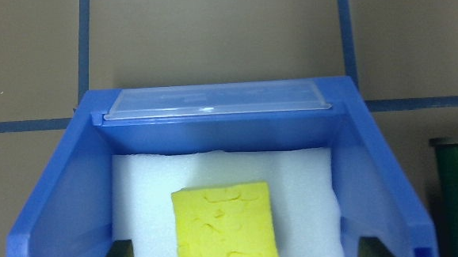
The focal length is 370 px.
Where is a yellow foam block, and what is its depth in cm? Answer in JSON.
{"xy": [227, 251], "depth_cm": 21.4}
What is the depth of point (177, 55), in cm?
33.2
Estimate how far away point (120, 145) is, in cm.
28.0
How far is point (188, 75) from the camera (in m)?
0.328
